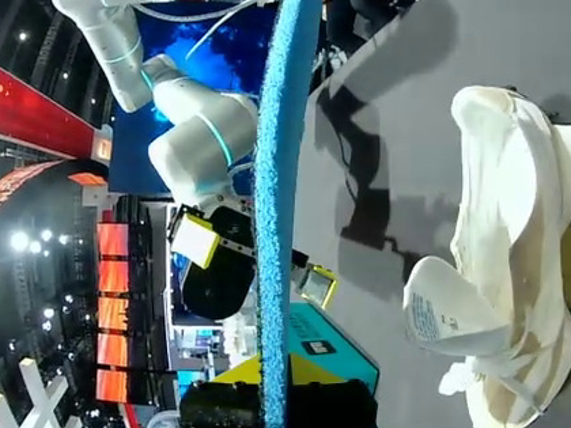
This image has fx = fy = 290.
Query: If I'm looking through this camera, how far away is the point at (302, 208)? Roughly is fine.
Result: Roughly 0.9 meters.
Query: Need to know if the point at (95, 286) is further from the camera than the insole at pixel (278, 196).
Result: Yes.
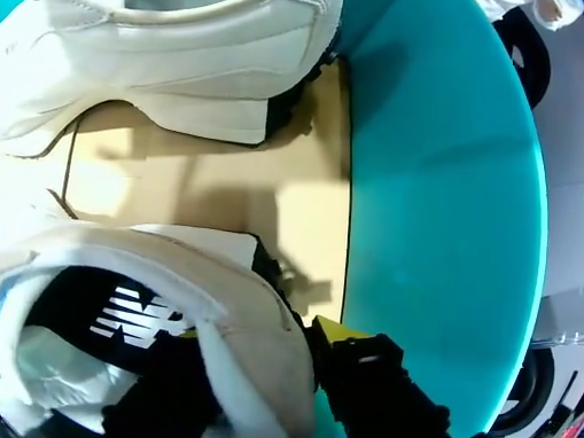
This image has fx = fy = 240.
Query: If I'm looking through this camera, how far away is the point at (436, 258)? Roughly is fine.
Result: Roughly 0.1 meters.
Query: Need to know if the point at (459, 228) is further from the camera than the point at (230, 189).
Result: No.
